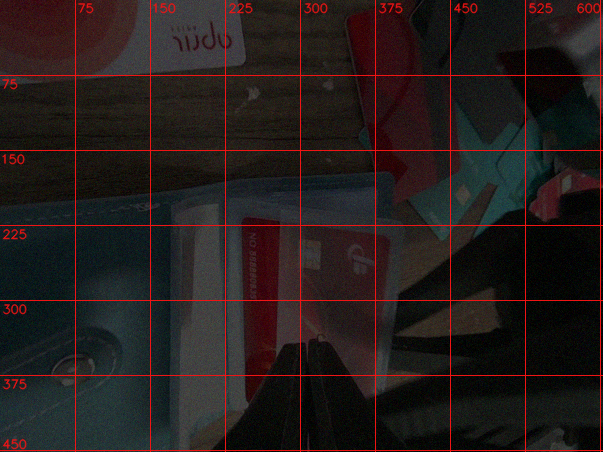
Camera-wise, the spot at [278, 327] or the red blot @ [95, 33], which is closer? the red blot @ [95, 33]
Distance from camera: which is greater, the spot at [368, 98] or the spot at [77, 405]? the spot at [368, 98]
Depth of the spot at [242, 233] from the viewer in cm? 13.6 cm
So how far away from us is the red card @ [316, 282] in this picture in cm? 13.0 cm
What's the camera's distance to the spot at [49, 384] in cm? 10.5 cm
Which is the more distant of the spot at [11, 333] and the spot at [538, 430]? the spot at [538, 430]
